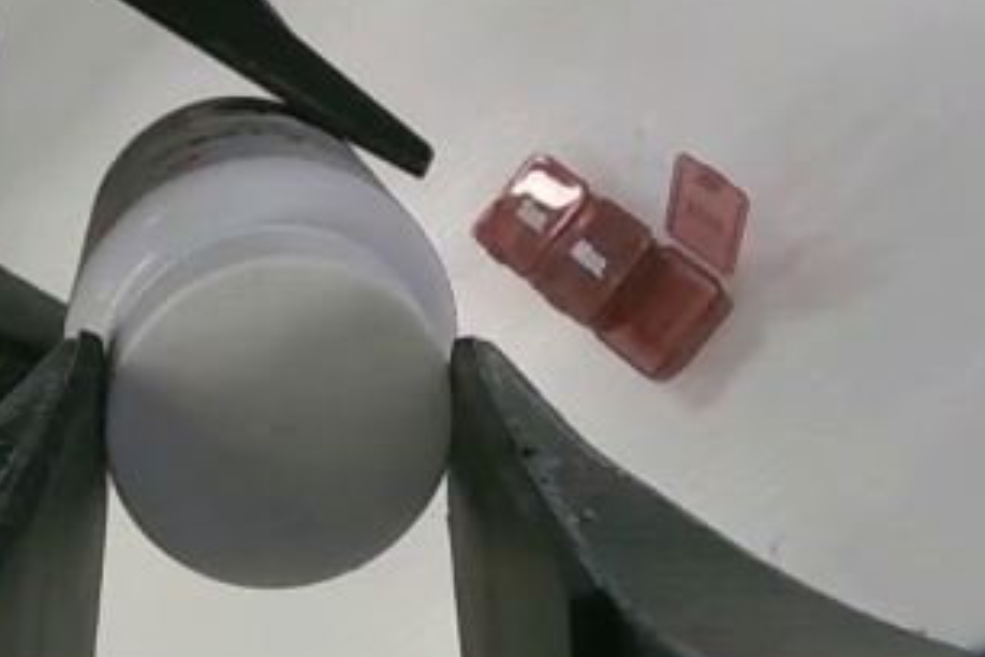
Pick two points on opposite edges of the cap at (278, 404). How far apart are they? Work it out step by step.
Physical size ~ 4.1 cm
Edge pixels: (278, 233), (278, 587)
Size in the image = 587 - 233 = 354 px
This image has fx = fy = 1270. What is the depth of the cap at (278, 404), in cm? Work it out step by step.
Depth = focal length * physical size / size in the image = 1270 * 4.1 / 354 = 14.7 cm
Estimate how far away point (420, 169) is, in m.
0.213
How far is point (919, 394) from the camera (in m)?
0.382
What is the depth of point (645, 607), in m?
0.075
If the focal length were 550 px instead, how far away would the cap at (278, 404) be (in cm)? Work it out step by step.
Depth = focal length * physical size / size in the image = 550 * 4.1 / 354 = 6.4 cm
